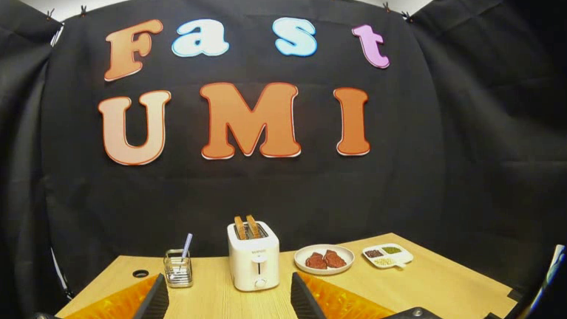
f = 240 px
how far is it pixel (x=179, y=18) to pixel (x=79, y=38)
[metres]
0.503
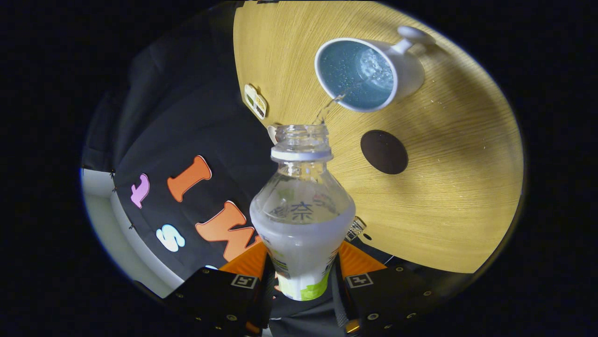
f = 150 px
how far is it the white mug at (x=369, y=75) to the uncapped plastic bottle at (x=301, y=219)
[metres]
0.240
